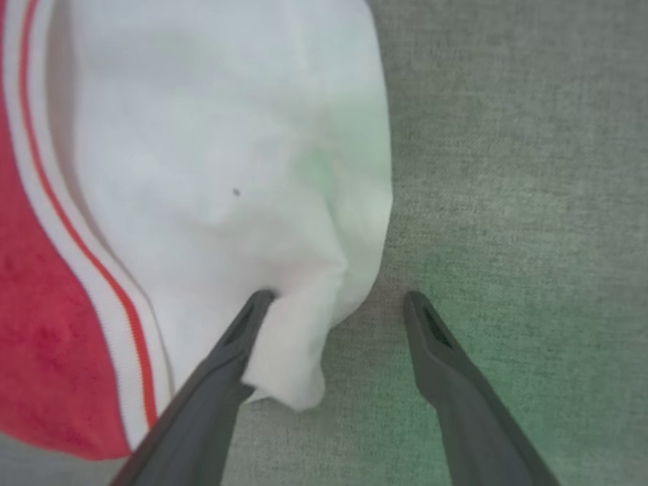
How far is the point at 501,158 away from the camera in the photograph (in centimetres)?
10.0

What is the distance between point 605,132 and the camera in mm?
95

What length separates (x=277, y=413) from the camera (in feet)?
0.368

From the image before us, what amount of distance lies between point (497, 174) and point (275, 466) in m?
0.118

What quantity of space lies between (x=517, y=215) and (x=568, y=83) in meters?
0.042

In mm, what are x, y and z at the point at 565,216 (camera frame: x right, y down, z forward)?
(73, -8, 99)

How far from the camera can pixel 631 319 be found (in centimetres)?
9.6

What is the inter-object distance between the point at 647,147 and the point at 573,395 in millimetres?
78

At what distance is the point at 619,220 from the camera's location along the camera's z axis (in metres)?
0.096

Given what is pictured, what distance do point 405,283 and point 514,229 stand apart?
0.121ft

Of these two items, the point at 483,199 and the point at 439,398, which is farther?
the point at 483,199

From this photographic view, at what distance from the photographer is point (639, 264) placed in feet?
0.313

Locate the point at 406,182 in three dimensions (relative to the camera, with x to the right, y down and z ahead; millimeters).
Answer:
(26, -19, 105)

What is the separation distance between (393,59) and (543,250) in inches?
2.91

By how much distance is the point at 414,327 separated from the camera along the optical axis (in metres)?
0.092

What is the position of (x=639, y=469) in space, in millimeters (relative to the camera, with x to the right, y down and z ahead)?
(98, 70, 96)

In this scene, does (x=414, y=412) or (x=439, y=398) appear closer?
(x=439, y=398)

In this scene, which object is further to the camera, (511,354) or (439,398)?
(511,354)

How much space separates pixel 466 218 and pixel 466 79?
1.65 inches

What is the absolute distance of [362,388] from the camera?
0.108 meters

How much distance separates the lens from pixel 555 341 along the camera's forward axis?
10.0 cm
